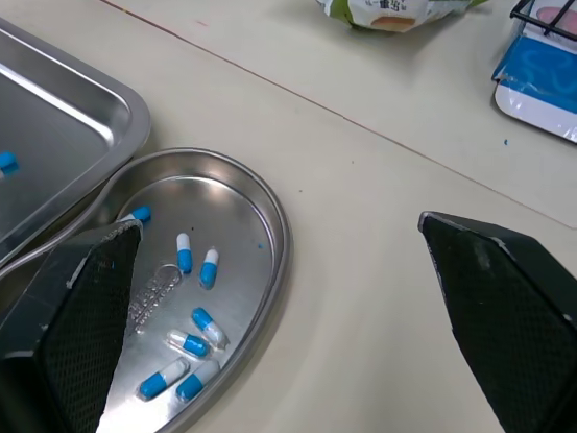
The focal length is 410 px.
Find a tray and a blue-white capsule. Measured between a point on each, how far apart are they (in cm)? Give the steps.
Tray: pixel (72, 124), depth ≈ 28.0 cm
Blue-white capsule: pixel (158, 382), depth ≈ 18.1 cm
Gap in the image plane ≈ 15.7 cm
Depth gap = 28.0 - 18.1 = 9.9 cm
Distance = √(gap in the image plane² + depth gap²) = √(15.7² + 9.9²) = 18.6 cm
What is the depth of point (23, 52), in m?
0.297
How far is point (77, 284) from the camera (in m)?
0.066
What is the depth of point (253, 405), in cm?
18.1
